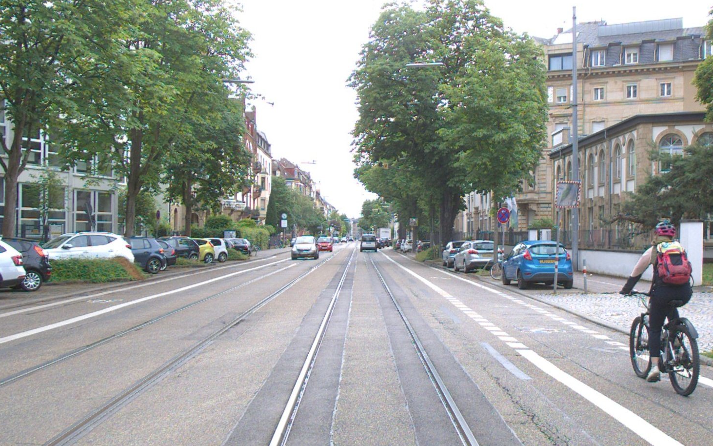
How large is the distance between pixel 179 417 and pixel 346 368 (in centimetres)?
288

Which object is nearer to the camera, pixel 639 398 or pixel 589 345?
pixel 639 398

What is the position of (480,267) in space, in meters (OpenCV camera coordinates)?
(5.30, 1.80, 33.55)

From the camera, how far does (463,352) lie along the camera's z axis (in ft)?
34.8

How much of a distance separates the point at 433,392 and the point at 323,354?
2797 mm

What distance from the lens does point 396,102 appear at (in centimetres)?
4456

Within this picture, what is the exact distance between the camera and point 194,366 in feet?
30.2

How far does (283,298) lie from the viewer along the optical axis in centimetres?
1928

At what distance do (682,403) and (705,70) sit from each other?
3087 cm

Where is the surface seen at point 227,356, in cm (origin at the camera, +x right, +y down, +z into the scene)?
(-162, 160, 999)

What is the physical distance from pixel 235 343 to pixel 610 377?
5232 millimetres

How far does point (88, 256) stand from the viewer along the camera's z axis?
2851 cm

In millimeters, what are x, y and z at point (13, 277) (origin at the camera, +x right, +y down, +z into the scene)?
(-8291, 1259, 19562)

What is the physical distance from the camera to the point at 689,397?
305 inches

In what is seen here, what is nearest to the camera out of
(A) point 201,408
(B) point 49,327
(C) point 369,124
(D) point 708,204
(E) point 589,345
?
(A) point 201,408

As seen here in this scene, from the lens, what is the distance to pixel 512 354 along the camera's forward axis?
10.6 metres

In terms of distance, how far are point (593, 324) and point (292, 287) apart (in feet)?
36.4

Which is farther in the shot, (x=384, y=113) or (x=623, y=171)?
(x=384, y=113)

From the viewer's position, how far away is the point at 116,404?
288 inches

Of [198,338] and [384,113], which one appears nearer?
[198,338]

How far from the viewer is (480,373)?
892 centimetres

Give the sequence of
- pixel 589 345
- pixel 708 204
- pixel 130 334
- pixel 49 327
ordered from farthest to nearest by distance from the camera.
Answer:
pixel 708 204, pixel 49 327, pixel 130 334, pixel 589 345

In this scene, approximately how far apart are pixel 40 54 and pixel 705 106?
27.5 meters
